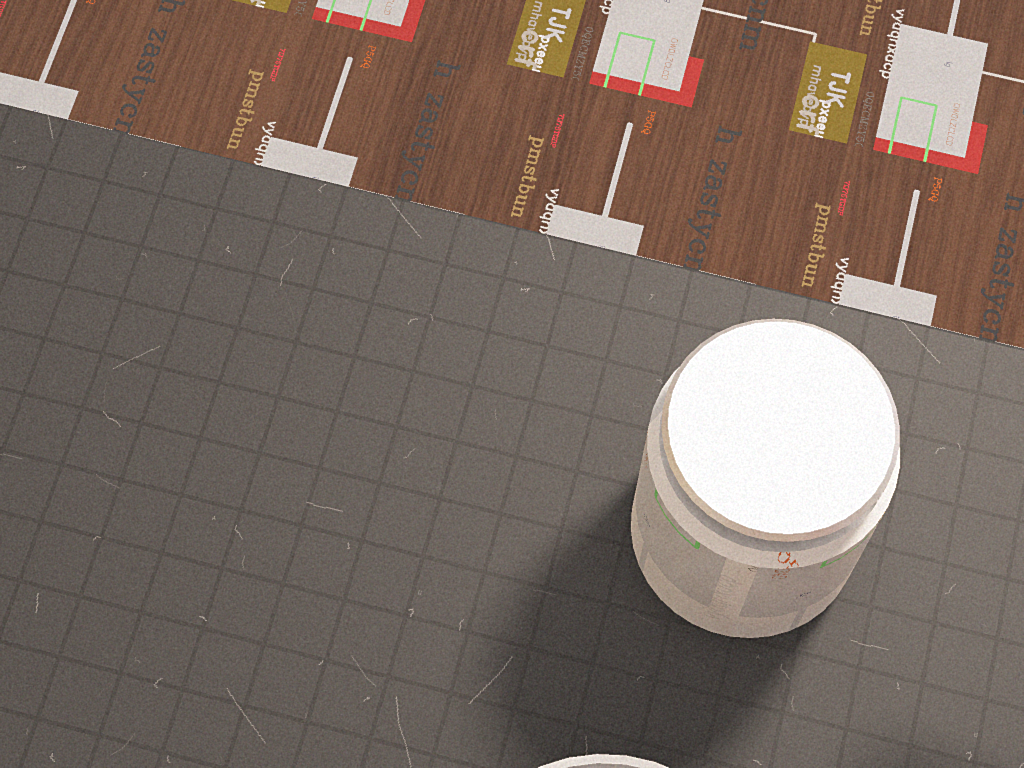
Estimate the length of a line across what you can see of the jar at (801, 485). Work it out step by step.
True span ≈ 8.0 cm
Opposite edges: (643, 454), (888, 503)
Span in the image = √((888 - 643)² + (503 - 454)²) = 250 px
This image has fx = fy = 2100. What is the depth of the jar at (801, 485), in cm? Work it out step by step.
Depth = focal length · true span / span in the image = 2100 · 8.0 / 250 = 67.2 cm
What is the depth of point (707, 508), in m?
0.66
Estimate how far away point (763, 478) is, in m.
0.66
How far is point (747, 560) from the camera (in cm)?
66.8
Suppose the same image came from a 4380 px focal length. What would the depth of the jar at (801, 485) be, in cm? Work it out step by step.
Depth = focal length · true span / span in the image = 4380 · 8.0 / 250 = 140.2 cm
